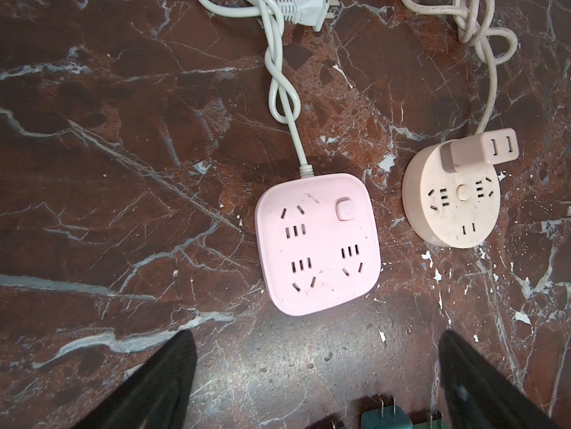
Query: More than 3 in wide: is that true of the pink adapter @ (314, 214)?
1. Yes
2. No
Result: 1. Yes
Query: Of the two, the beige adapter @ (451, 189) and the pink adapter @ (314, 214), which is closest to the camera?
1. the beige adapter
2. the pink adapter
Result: 2. the pink adapter
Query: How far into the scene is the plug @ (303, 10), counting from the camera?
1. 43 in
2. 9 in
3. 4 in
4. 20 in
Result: 2. 9 in
